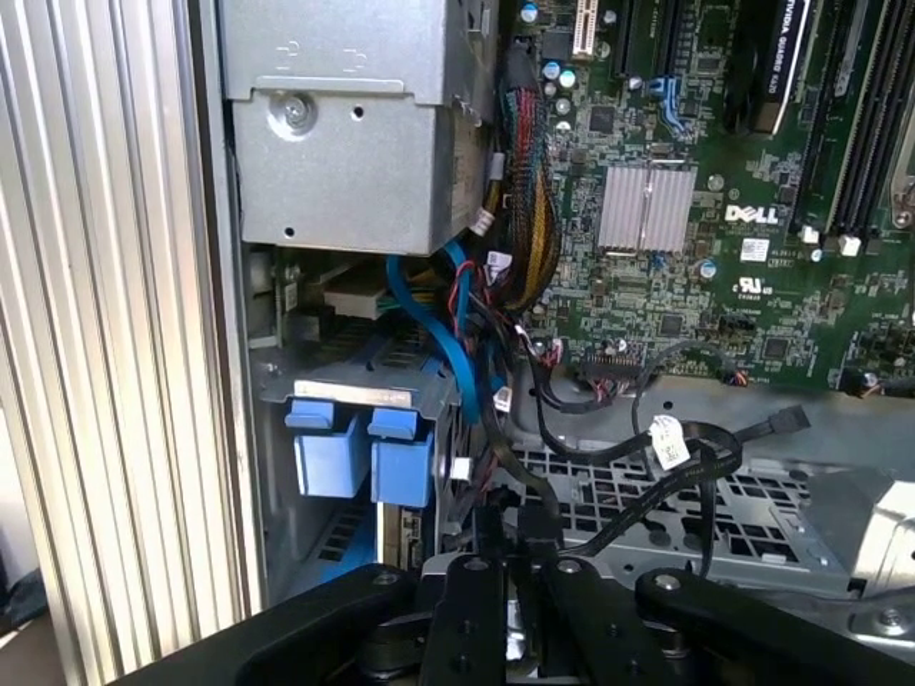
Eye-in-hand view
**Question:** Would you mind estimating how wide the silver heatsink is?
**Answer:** 4.2 cm

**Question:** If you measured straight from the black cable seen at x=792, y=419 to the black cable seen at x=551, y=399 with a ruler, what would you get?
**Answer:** 13.6 cm

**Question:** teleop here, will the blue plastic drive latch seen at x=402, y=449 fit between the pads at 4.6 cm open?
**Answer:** Yes

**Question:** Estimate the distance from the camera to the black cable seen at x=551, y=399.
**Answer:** 33.2 cm

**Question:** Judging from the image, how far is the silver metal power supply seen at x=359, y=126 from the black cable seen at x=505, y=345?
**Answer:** 11.9 cm

